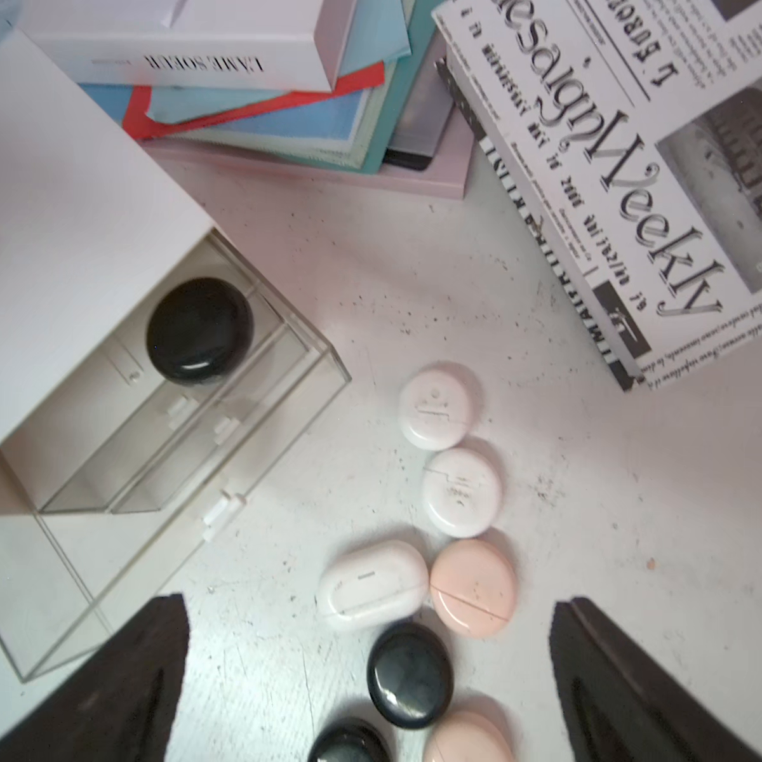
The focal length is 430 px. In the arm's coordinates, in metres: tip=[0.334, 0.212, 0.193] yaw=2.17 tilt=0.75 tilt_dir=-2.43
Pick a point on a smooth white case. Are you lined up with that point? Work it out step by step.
Smooth white case: pixel (374, 585)
Going straight down, the gripper lands at: (409, 555)
Offset right in the image ≈ -0.020 m
Offset up in the image ≈ -0.015 m
Image right, in the arm's axes = (cos(yaw), sin(yaw)) = (cos(2.17), sin(2.17)) = (-0.564, 0.826)
Image up, in the arm's axes = (-sin(yaw), cos(yaw)) = (-0.826, -0.564)
Move = offset right × image right + offset up × image up = -0.020 × (-0.564, 0.826) + (-0.015) × (-0.826, -0.564) = (0.024, -0.008) m
New position = tip + move = (0.334, 0.212) + (0.024, -0.008) = (0.358, 0.204) m
Distance to move = √(0.024² + (-0.008)²) = 0.025 m
Lined up (within 0.02 m)? 0.025 ≥ 0.02, so no
